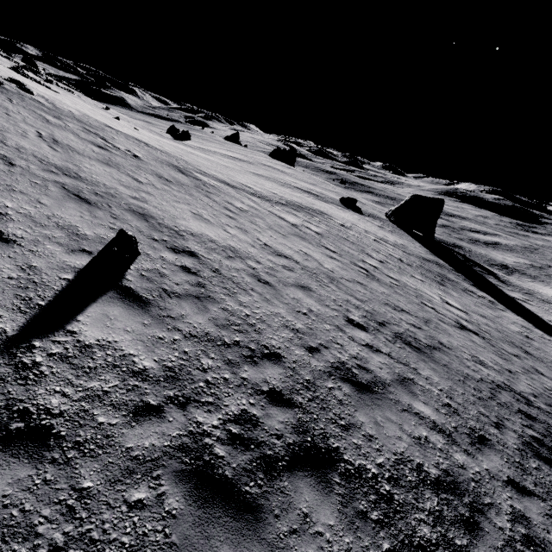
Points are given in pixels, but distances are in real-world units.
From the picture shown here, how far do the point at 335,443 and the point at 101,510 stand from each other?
3.68 metres

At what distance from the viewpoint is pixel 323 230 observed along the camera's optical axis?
736 inches

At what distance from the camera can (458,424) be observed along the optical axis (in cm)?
711

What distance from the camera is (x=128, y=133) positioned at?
19.7 meters

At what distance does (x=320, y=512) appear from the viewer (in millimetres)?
4043

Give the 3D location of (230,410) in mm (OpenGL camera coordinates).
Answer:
(-775, -2310, -4723)

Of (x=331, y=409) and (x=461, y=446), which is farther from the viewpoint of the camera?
(x=461, y=446)

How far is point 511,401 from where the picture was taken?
31.1 feet

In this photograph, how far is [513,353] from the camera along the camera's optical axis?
1403 cm

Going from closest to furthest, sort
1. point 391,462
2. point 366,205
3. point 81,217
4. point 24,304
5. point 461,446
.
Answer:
point 24,304 → point 391,462 → point 461,446 → point 81,217 → point 366,205

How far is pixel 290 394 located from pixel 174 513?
2.76m

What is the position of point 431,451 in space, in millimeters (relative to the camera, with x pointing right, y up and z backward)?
(3347, -3773, -5934)

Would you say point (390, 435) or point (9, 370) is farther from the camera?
point (390, 435)

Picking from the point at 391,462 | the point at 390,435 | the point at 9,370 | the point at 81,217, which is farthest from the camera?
the point at 81,217

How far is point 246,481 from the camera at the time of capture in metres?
3.93

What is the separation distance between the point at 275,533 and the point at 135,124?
51628 millimetres

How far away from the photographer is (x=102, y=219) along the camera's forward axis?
25.1 ft

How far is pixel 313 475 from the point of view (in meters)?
4.44

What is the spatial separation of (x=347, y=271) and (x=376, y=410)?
803cm

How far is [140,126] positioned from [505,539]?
53.2 metres

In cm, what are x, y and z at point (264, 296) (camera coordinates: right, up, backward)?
(-34, -60, -817)

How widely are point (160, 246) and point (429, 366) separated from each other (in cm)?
918

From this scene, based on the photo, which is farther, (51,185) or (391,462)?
(51,185)
